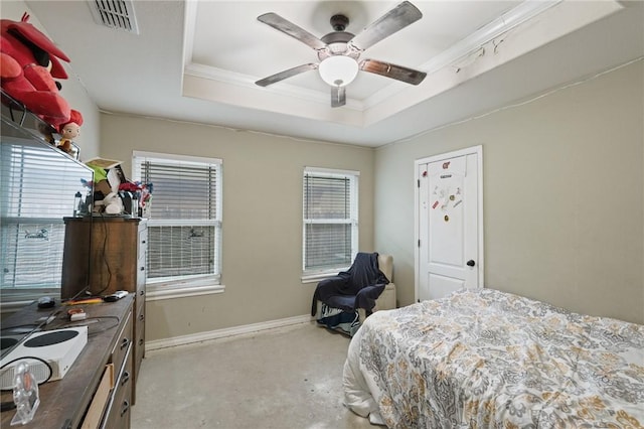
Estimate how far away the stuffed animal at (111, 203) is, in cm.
208.6
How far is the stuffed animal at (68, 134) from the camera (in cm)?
155.5
